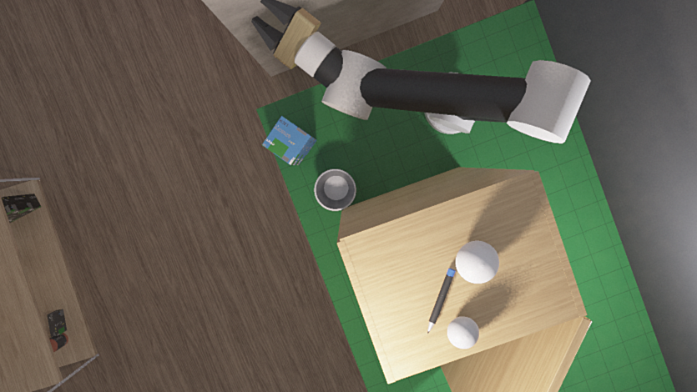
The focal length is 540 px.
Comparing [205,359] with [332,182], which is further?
[205,359]

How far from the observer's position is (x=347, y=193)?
1239 mm

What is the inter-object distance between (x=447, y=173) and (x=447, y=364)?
43.0cm

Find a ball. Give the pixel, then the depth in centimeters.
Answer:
[477,262], 69.6 centimeters

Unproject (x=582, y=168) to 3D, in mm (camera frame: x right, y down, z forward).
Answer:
(539, -65, 1248)

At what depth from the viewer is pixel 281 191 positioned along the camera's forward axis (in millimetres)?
2173

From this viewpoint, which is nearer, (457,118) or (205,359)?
(457,118)

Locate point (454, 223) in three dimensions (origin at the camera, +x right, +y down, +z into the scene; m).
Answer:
(0.147, 0.038, 0.749)

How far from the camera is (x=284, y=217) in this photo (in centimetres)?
217.9

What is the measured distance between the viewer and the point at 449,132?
1.211m

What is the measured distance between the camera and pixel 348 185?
1241 mm

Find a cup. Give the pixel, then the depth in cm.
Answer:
(335, 189), 124.8 cm

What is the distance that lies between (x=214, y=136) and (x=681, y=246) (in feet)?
5.456

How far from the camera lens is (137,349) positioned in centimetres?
221.3

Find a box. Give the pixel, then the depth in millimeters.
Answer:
(289, 142), 1050 millimeters

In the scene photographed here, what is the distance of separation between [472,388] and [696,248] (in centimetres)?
47.4

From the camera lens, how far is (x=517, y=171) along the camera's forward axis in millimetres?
794

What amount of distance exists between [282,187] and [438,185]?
4.102 ft

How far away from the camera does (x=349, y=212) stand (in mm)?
1107
